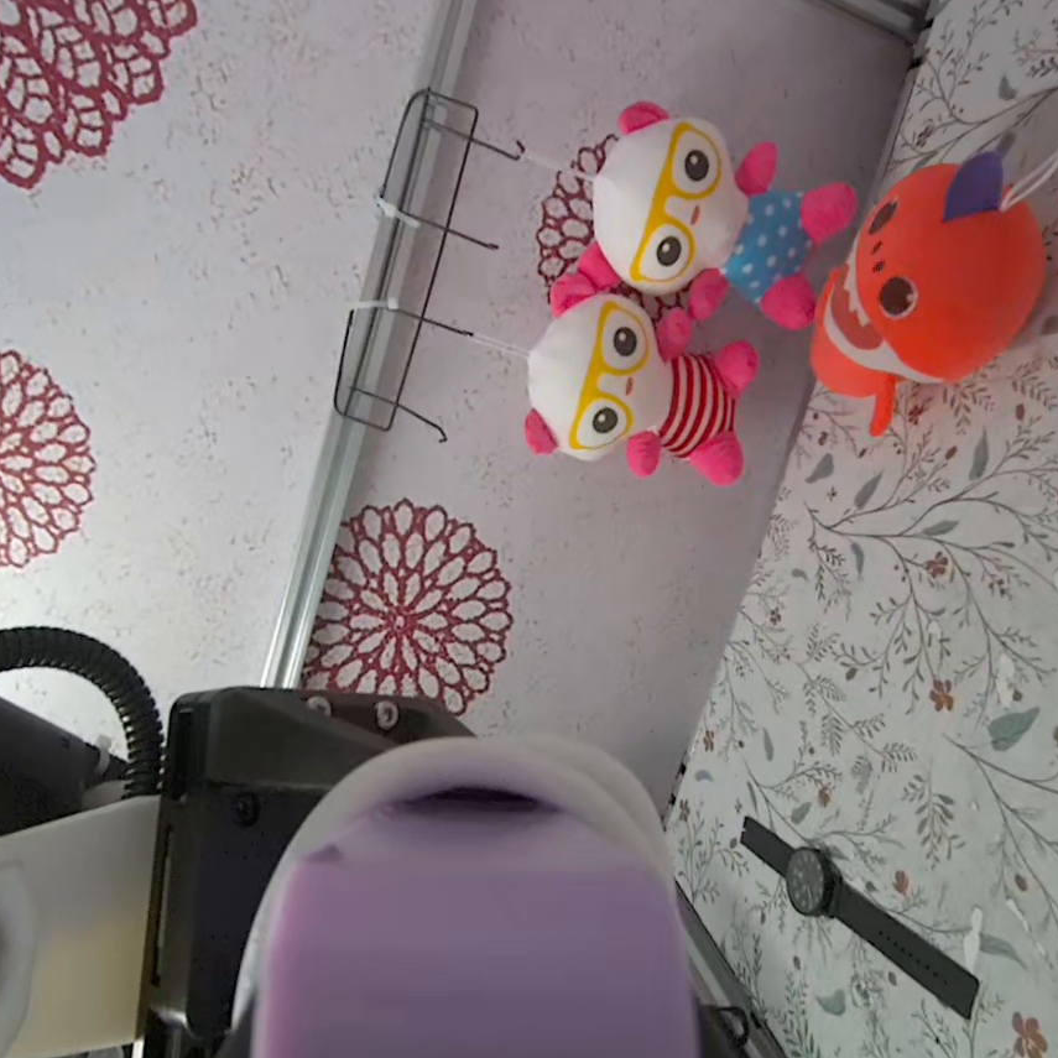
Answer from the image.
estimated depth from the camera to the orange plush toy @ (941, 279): 18.1 in
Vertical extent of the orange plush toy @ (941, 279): 3.8 in
